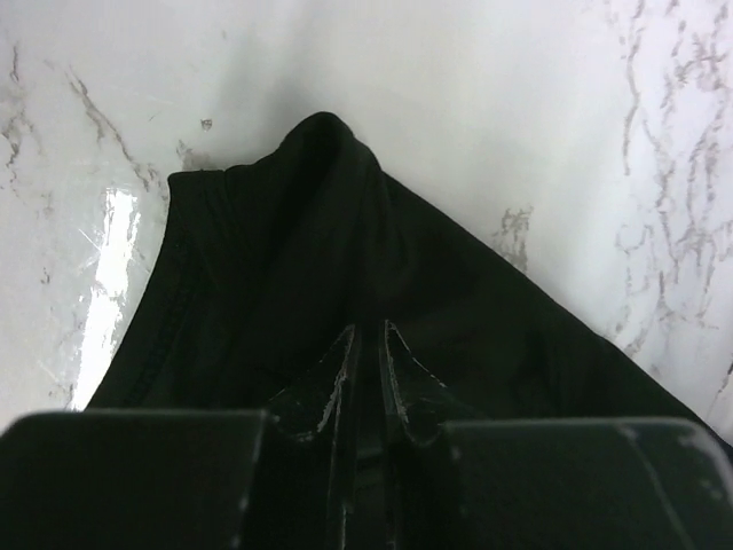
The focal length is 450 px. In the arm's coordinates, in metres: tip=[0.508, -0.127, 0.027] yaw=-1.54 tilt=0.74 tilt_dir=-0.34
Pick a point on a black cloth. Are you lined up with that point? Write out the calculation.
Black cloth: at (301, 243)
Where the gripper would land, going straight down: (364, 328)
Error right in the image ≈ -0.020 m
Error up in the image ≈ 0.031 m
Image right, in the arm's axes = (cos(yaw), sin(yaw)) = (cos(-1.54), sin(-1.54)) = (0.031, -1.000)
Image up, in the arm's axes = (-sin(yaw), cos(yaw)) = (1.000, 0.031)
Move = error right × image right + error up × image up = -0.020 × (0.031, -1.000) + 0.031 × (1.000, 0.031) = (0.030, 0.021) m
New position = tip + move = (0.508, -0.127) + (0.030, 0.021) = (0.538, -0.106) m
Length of the move = √(0.030² + 0.021²) = 0.037 m
Lined up (within 0.02 m)? 0.037 ≥ 0.02, so no
